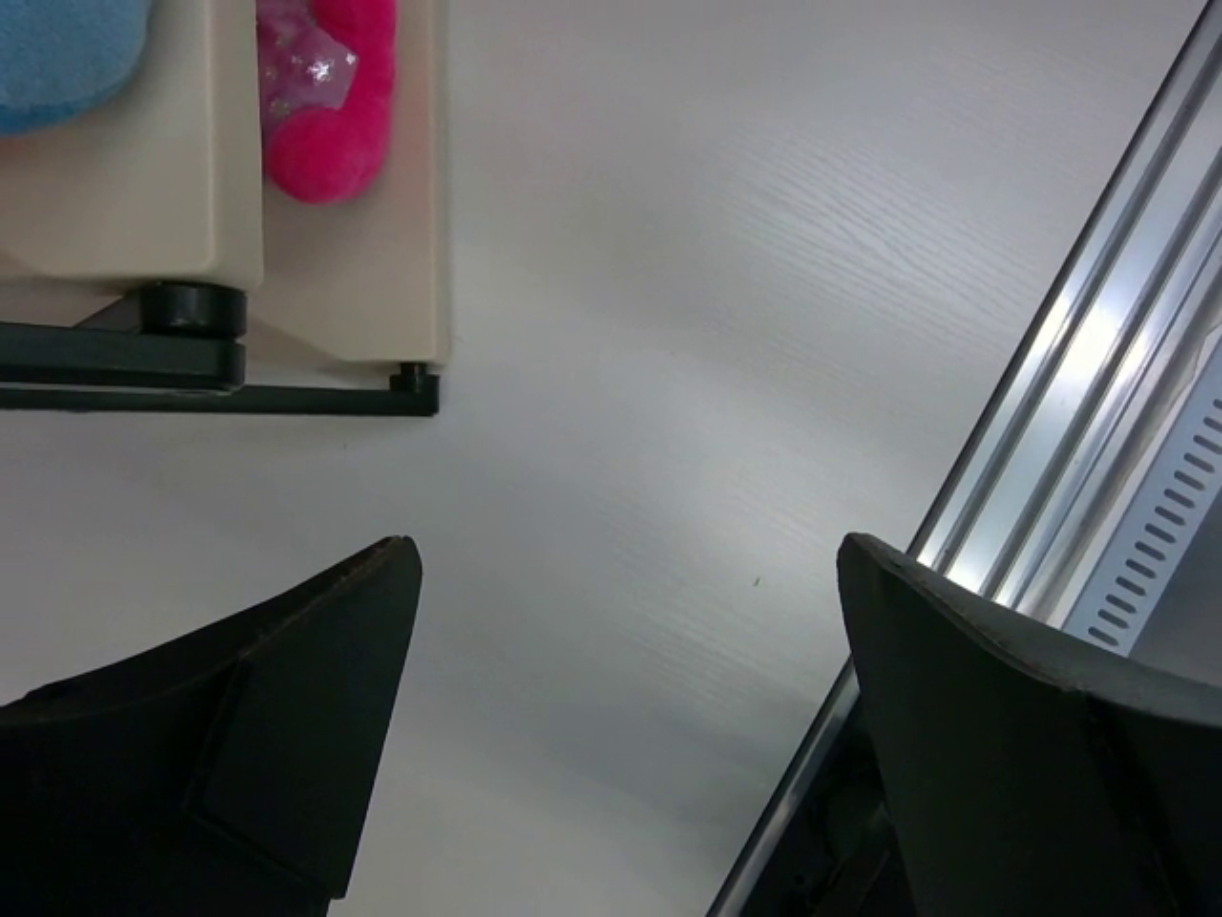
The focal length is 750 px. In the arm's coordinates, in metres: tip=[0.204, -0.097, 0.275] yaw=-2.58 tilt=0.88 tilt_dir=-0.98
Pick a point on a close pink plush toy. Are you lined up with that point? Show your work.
Close pink plush toy: pixel (325, 144)
Going straight down, the gripper lands at: (651, 500)
Error right in the picture ≈ -0.137 m
Error up in the picture ≈ 0.157 m
Picture right, in the arm's axes = (cos(yaw), sin(yaw)) = (cos(-2.58), sin(-2.58)) = (-0.846, -0.533)
Picture up, in the arm's axes = (-sin(yaw), cos(yaw)) = (0.533, -0.846)
Move = error right × picture right + error up × picture up = -0.137 × (-0.846, -0.533) + 0.157 × (0.533, -0.846) = (0.200, -0.060) m
Target = tip + move = (0.204, -0.097) + (0.200, -0.060) = (0.404, -0.157) m
Length of the move = √(0.200² + (-0.060)²) = 0.209 m
Lined up (within 0.02 m)? 0.209 ≥ 0.02, so no
